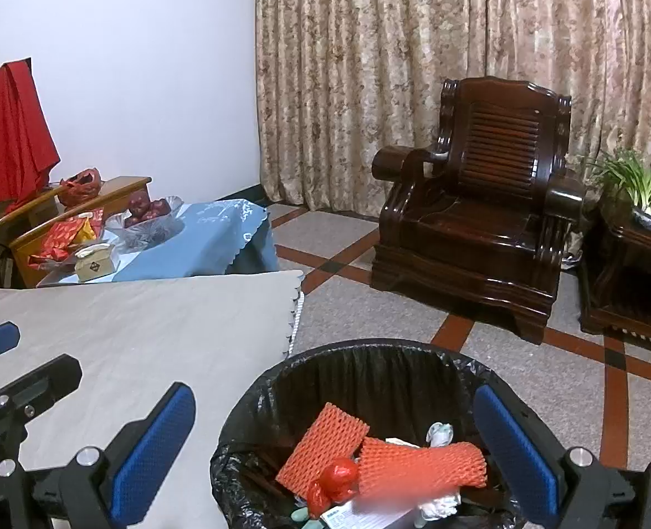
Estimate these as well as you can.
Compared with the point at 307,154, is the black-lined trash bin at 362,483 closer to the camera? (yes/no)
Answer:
Yes
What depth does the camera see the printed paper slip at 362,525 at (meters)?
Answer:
Close to 0.296 m.
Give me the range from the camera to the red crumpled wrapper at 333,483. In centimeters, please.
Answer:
The depth is 31.8 cm.
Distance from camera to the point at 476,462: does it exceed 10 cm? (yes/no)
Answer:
Yes
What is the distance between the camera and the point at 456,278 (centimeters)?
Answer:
Roughly 124.4 cm.
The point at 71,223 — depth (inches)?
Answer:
Roughly 33.8 in.
